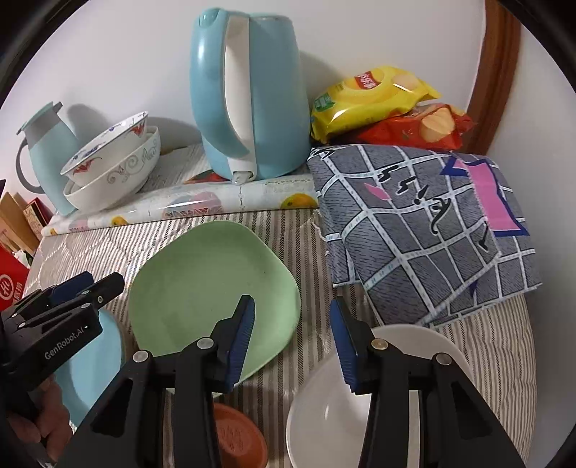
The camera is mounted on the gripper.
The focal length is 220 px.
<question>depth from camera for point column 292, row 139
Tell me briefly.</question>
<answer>Estimated at 235 millimetres.</answer>
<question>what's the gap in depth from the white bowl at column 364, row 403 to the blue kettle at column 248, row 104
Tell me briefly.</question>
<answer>Just about 62 millimetres.</answer>
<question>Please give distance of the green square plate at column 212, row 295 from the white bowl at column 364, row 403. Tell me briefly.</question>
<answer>They're about 156 millimetres apart.</answer>
